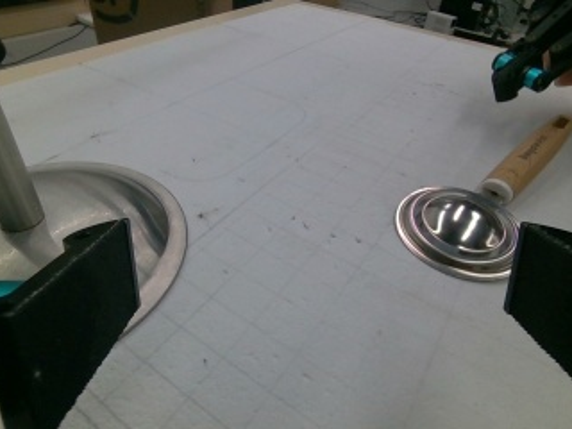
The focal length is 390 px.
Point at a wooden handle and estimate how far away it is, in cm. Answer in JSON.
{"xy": [512, 174], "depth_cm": 24.8}
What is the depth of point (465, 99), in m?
0.388
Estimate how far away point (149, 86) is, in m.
0.350
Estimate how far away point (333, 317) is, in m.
0.174
